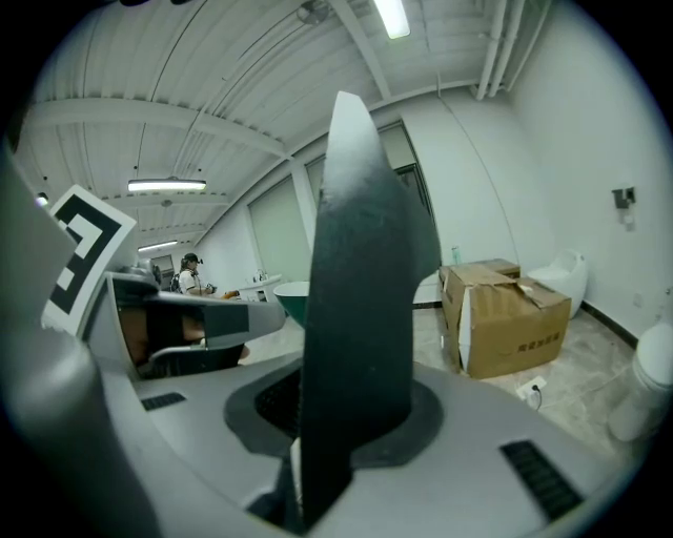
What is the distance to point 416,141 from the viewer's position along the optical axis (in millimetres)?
1494

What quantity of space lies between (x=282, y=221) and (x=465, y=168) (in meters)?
2.95

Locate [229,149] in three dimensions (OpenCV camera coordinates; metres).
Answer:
(-1.607, -1.815, 1.746)

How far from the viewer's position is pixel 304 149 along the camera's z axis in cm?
218.2

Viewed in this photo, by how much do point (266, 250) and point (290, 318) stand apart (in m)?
1.55

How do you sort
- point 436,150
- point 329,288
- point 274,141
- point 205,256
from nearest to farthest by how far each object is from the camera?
point 329,288 → point 436,150 → point 274,141 → point 205,256

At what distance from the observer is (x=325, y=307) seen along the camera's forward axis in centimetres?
6.2

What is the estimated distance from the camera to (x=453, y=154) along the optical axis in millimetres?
1340

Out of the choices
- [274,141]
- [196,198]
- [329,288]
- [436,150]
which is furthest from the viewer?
[196,198]

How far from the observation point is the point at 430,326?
1511mm

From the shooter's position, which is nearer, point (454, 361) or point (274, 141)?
point (454, 361)

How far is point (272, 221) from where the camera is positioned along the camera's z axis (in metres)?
2.98

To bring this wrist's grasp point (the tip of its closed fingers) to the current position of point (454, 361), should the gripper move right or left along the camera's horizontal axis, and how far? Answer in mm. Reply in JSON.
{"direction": "right", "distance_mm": 872}

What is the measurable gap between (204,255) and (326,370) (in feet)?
21.51

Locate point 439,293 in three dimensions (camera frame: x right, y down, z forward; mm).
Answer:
(1268, 280, 1784)

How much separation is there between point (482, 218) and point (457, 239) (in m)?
0.38

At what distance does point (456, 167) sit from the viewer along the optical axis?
1.36 meters

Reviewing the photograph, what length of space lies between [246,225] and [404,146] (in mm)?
3320

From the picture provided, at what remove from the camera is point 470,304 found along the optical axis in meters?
0.72

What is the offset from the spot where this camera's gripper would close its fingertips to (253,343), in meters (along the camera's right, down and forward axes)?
(-1.264, 1.038, 2.023)

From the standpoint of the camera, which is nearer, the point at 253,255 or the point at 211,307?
the point at 211,307

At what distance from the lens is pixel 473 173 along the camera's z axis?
1290 millimetres

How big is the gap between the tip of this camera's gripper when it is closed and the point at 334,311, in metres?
0.06

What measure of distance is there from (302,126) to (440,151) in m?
1.91

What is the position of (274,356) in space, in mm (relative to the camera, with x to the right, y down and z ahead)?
(-748, 1021, 1691)

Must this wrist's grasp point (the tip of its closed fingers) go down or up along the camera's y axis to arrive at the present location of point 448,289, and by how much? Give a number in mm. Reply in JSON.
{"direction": "down", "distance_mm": 83}
